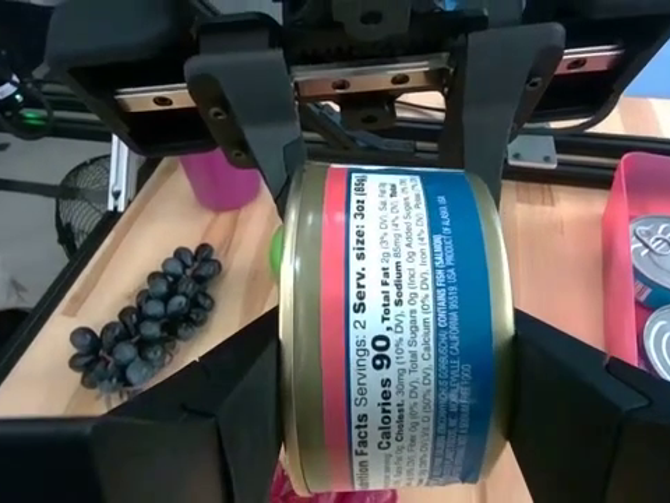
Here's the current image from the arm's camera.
Prompt: Depth reading at the spot at pixel column 349, row 479?
Response: 94 mm

Prompt: Next: the spot at pixel column 351, row 152 or the spot at pixel column 317, row 99, which is closer to the camera?
Response: the spot at pixel column 317, row 99

Prompt: Camera-to-spot at pixel column 300, row 475 range?
Response: 93 mm

Prompt: Who's closer to the camera, the spot at pixel column 187, row 256 or the spot at pixel column 337, row 341?
Response: the spot at pixel column 337, row 341

Prompt: What is the distance between the camera and the spot at pixel column 578, row 221?
Response: 440 mm

